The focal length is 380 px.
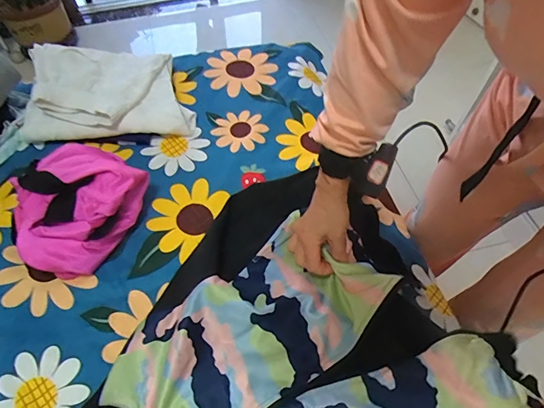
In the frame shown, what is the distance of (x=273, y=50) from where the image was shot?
90.5cm

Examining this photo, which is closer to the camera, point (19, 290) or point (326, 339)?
point (326, 339)

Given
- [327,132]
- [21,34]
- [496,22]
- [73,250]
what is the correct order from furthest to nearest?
[21,34] → [73,250] → [327,132] → [496,22]

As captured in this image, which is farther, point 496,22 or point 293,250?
point 293,250

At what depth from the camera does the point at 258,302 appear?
53.7 cm

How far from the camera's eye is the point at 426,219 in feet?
2.15

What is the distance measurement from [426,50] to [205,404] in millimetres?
465

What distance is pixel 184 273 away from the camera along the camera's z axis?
56.0 centimetres

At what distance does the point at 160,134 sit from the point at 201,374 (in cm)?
45.2

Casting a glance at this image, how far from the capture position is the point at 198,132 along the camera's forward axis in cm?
74.4

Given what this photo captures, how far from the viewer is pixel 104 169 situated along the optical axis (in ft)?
1.88

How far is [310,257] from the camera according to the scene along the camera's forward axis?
0.54m

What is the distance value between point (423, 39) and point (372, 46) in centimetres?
4.8

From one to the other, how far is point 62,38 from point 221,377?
206.3 centimetres

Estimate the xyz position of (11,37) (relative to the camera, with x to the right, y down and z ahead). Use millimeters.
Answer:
(-1333, -850, 1874)

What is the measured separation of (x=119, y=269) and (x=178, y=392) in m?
0.22

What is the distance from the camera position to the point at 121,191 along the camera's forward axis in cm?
56.0

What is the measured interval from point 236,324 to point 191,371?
8.1 centimetres

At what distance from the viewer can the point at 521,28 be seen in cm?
26.5

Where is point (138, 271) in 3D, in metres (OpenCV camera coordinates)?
(-0.211, 0.107, 0.585)

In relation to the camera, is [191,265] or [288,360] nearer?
[288,360]

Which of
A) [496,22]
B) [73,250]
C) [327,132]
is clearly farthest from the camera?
[73,250]

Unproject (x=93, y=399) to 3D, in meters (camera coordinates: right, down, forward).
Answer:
(-0.230, 0.250, 0.474)
